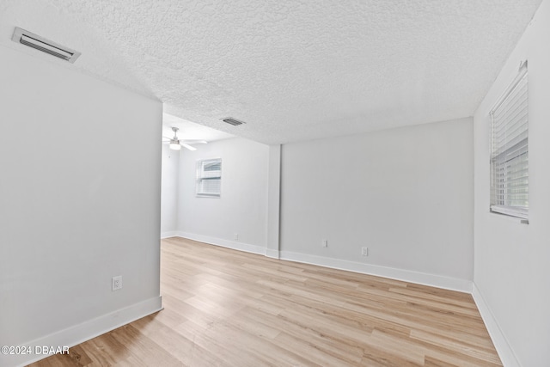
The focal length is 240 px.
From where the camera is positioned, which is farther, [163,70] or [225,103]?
[225,103]

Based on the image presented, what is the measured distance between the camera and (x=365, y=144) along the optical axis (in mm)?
3766

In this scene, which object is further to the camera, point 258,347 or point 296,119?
point 296,119

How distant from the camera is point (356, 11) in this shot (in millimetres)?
1290

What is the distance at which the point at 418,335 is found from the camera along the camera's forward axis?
81.5 inches

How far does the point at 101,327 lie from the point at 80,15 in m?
2.30

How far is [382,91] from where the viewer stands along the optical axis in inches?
91.1

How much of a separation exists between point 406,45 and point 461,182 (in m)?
2.30

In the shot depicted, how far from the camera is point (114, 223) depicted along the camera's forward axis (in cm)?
219

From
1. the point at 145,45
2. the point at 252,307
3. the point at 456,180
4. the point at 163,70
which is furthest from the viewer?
the point at 456,180

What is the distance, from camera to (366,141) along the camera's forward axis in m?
3.76

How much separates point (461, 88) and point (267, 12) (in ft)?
6.56

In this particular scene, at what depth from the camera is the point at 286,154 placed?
4.61 m

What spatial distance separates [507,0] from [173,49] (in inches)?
75.4

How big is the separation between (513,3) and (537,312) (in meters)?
1.60

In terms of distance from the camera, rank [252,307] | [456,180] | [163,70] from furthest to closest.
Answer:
[456,180] → [252,307] → [163,70]

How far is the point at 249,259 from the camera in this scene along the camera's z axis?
4434mm

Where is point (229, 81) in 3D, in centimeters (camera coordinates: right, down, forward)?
(-40, -91, 215)

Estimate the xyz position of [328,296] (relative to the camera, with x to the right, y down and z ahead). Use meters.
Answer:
(0.63, 1.33, 2.85)

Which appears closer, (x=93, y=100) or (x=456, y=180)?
(x=93, y=100)

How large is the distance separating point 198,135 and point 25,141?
3568 millimetres

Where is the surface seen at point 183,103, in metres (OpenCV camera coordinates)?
(-1.02, -0.89, 2.70)

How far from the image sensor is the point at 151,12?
131cm
